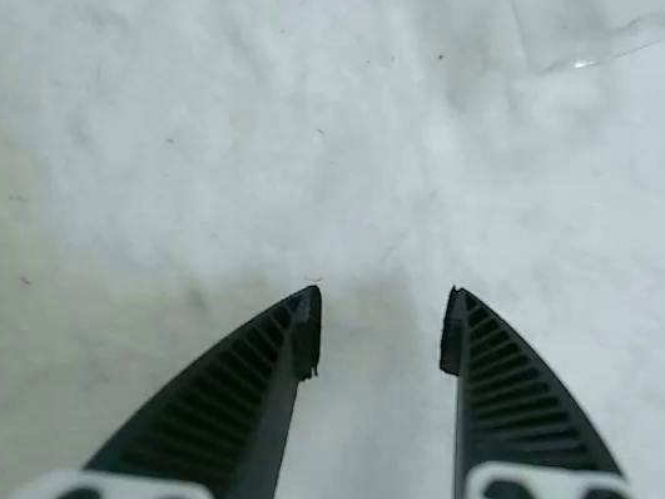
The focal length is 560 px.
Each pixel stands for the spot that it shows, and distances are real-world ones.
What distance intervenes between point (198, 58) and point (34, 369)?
0.278ft

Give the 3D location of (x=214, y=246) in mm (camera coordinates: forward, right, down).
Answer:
(141, -29, -1)

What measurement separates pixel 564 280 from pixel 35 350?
13.1cm

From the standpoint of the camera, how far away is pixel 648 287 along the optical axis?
14.5cm

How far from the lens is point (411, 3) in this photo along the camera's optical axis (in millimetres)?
148

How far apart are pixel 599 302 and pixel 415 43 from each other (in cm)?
8.3

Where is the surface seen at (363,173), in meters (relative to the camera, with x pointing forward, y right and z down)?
(0.144, 0.008, -0.019)

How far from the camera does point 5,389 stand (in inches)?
5.39

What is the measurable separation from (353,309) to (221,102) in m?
0.062

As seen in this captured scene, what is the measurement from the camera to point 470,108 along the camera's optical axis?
0.147 meters

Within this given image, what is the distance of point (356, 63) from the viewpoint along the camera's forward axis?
14.6cm

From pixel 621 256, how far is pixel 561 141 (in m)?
0.034

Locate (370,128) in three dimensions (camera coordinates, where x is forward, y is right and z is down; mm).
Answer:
(145, 10, -31)

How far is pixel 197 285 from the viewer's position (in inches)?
5.51

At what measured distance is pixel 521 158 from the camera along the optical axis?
0.479 ft

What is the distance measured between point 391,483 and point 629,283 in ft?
0.263

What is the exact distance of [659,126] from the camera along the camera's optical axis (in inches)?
5.89

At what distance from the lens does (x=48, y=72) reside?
0.143 metres
